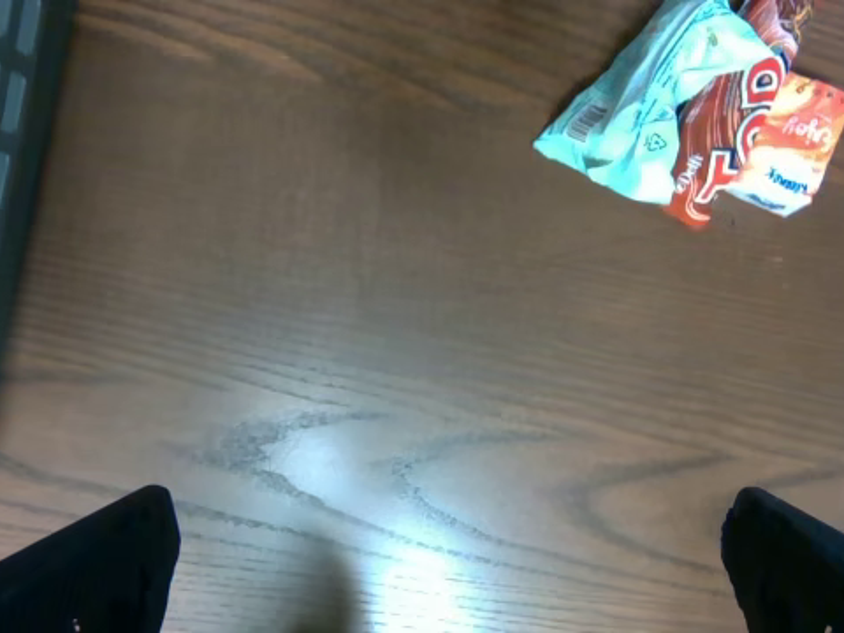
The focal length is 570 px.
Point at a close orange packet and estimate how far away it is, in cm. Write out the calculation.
Pixel: (779, 181)
Opposite edges: (764, 206), (827, 85)
Apparent size = sqrt((827 - 764)^2 + (206 - 85)^2) = 136 px
Actual size ≈ 7.2 cm
Distance from the camera = focal length * actual size / apparent size = 570 * 7.2 / 136 = 30.2 cm
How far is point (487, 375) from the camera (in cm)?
34.1
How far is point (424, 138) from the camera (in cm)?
32.4
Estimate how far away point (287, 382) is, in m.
0.328
